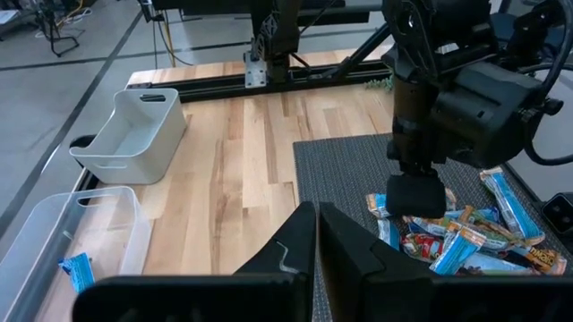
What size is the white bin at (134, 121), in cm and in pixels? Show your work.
Real size ≈ 22.1 cm
Edge pixels: (101, 181), (175, 91)
Apparent size = √((175 - 101)² + (181 - 91)²) = 117 px
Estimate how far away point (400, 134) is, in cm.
32.7
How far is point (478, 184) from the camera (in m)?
0.48
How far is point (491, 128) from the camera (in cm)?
22.4
